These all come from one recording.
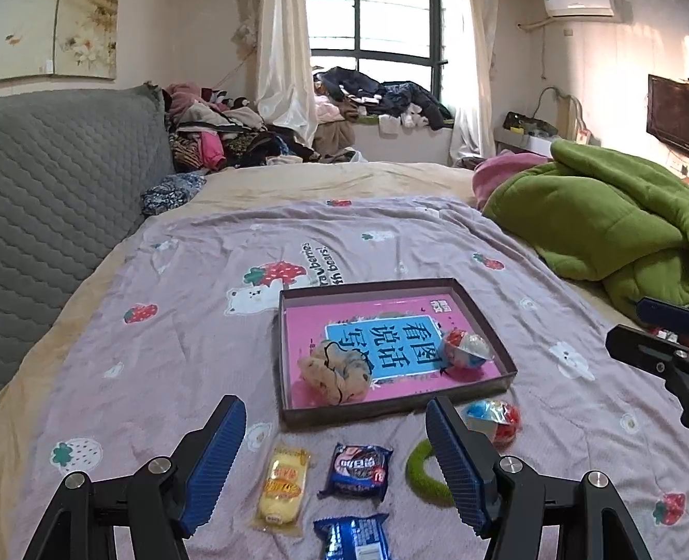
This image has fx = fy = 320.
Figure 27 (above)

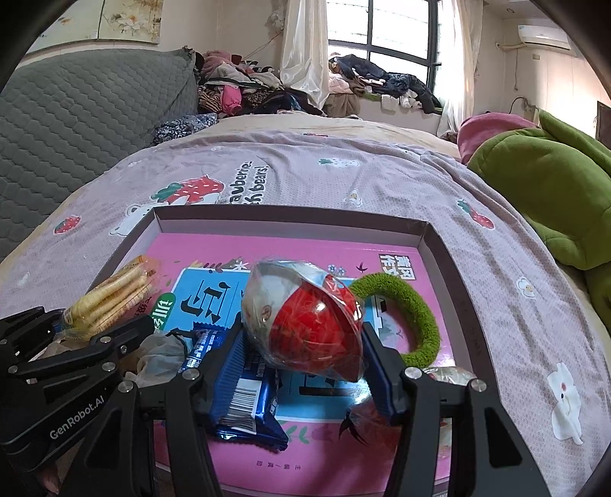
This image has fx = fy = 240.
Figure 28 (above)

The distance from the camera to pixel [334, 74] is one thousand seven hundred eighty-five millimetres.
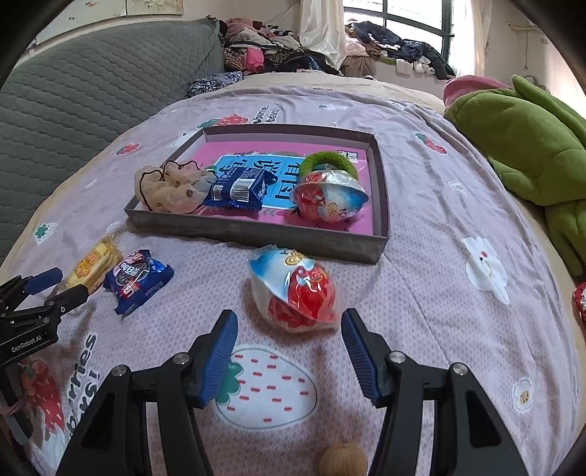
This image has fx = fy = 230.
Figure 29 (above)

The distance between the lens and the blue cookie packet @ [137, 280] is one hundred sixty-six millimetres.
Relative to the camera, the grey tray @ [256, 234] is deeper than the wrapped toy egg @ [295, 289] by seventy-three millimetres.
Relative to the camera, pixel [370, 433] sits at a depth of one hundred four millimetres.
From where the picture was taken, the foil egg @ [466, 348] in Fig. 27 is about three hundred seventy-seven millimetres away.
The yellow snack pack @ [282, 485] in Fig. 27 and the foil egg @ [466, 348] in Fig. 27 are two hundred seventy millimetres apart.
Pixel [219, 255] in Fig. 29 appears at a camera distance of two hundred six millimetres.
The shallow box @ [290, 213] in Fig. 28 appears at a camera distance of two hundred twenty-two millimetres.
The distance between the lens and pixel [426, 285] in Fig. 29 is one hundred seventy-five millimetres.
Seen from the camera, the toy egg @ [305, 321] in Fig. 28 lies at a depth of ninety millimetres.
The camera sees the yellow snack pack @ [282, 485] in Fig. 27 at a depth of two hundred forty-seven millimetres.
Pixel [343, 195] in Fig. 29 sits one hundred eighty-nine millimetres from the camera.
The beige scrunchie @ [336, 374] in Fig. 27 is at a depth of three hundred twenty-one millimetres.
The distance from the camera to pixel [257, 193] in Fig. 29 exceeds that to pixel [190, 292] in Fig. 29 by fifty-one millimetres.
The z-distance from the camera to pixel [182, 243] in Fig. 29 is two hundred twenty-one millimetres.
